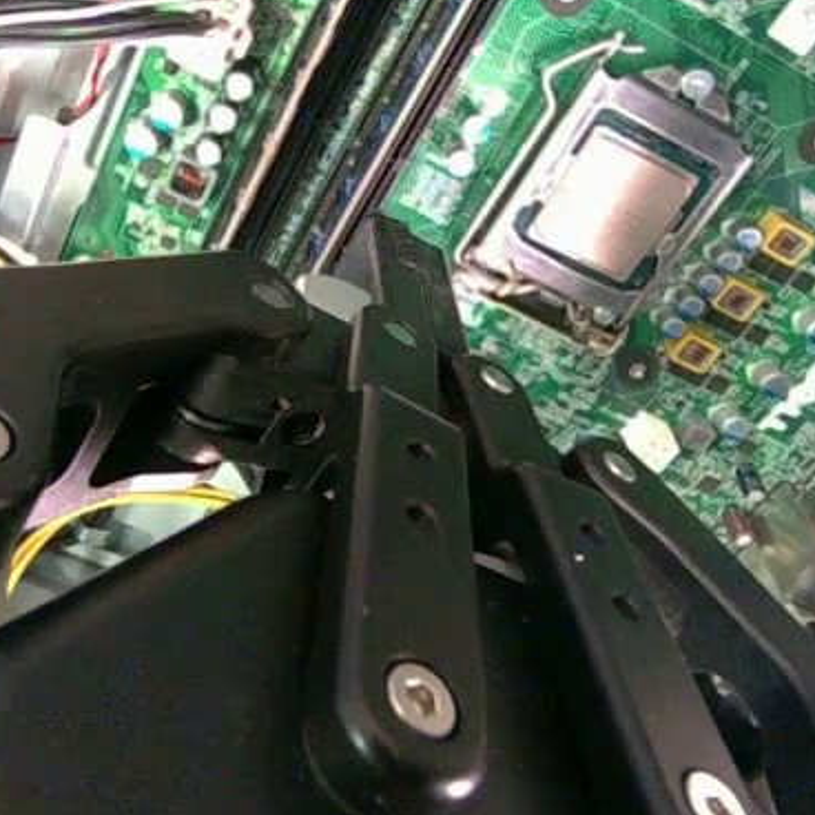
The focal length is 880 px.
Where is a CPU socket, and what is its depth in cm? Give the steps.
Location: (616, 182)
Edges: (522, 155), (692, 241)
Size in pixels = √((692 − 522)² + (241 − 155)²) = 191 px
Real size ≈ 4.9 cm
Distance = focal length × real size ÷ size in pixels = 880 × 4.9 ÷ 191 = 22.6 cm
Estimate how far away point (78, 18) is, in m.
0.158
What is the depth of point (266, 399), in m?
0.112
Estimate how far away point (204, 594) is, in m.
0.074
